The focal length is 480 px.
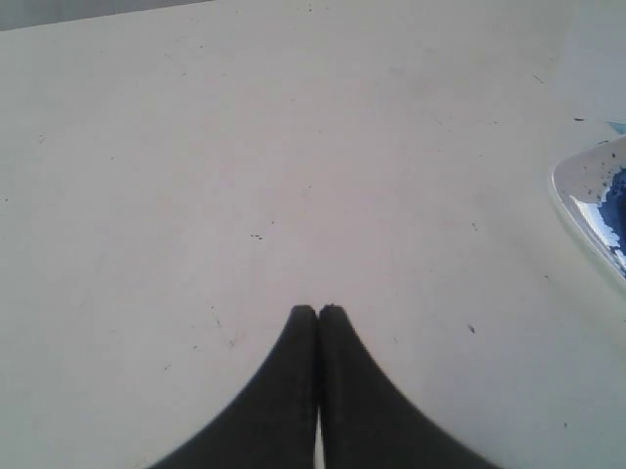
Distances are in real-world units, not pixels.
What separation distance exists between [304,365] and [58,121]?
1.423ft

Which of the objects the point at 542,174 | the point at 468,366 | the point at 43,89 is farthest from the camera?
the point at 43,89

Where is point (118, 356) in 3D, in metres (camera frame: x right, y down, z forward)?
(-0.100, 0.075, 0.252)

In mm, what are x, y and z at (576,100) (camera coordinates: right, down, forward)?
(210, -89, 385)

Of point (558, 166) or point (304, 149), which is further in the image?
point (304, 149)

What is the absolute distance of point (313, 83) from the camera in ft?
1.467

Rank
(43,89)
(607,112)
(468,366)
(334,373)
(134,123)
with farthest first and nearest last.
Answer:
1. (43,89)
2. (134,123)
3. (607,112)
4. (468,366)
5. (334,373)

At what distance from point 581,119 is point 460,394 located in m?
0.250

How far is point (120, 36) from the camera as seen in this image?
573 mm

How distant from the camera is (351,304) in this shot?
262 mm

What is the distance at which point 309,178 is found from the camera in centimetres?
34.5

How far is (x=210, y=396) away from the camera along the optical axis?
0.232m

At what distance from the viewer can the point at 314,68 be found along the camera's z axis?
0.468m

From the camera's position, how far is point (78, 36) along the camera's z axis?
58.7cm

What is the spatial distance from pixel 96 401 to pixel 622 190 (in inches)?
12.45

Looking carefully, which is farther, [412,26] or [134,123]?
[412,26]

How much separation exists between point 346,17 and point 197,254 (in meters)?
0.371

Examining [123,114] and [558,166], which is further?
[123,114]

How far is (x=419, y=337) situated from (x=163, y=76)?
373mm

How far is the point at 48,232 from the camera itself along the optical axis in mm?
329

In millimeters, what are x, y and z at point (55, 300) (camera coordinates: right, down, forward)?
(-150, 51, 284)

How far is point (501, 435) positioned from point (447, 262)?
3.81 inches

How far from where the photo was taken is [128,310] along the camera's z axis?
27.4 cm
